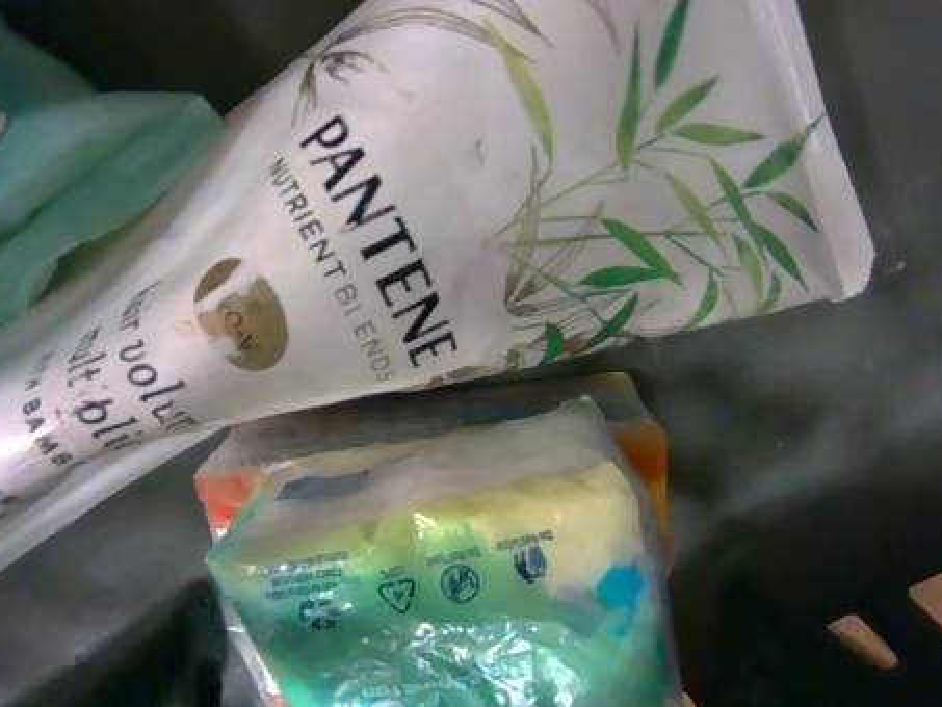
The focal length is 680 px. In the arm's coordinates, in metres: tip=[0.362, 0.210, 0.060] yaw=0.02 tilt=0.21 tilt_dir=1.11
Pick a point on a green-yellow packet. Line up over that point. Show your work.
Green-yellow packet: pixel (456, 583)
Going straight down, the gripper lands at: (469, 615)
Gap right in the picture ≈ -0.003 m
Gap up in the picture ≈ 0.017 m
Picture right, in the arm's axes = (cos(yaw), sin(yaw)) = (cos(0.02), sin(0.02)) = (1.000, 0.020)
Picture up, in the arm's axes = (-sin(yaw), cos(yaw)) = (-0.020, 1.000)
Move = gap right × picture right + gap up × picture up = -0.003 × (1.000, 0.020) + 0.017 × (-0.020, 1.000) = (-0.003, 0.017) m
Goal = tip + move = (0.362, 0.210) + (-0.003, 0.017) = (0.359, 0.227) m
Length of the move = √((-0.003)² + 0.017²) = 0.017 m
Already lined up (within 0.02 m)? 0.017 < 0.02, so yes
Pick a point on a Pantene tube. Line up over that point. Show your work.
Pantene tube: pixel (435, 231)
Going straight down, the gripper lands at: (469, 615)
Gap right in the picture ≈ -0.005 m
Gap up in the picture ≈ 0.053 m
Picture right, in the arm's axes = (cos(yaw), sin(yaw)) = (cos(0.02), sin(0.02)) = (1.000, 0.020)
Picture up, in the arm's axes = (-sin(yaw), cos(yaw)) = (-0.020, 1.000)
Move = gap right × picture right + gap up × picture up = -0.005 × (1.000, 0.020) + 0.053 × (-0.020, 1.000) = (-0.006, 0.053) m
Goal = tip + move = (0.362, 0.210) + (-0.006, 0.053) = (0.356, 0.263) m
Length of the move = √((-0.006)² + 0.053²) = 0.053 m
Already lined up (within 0.02 m)? 0.053 ≥ 0.02, so no
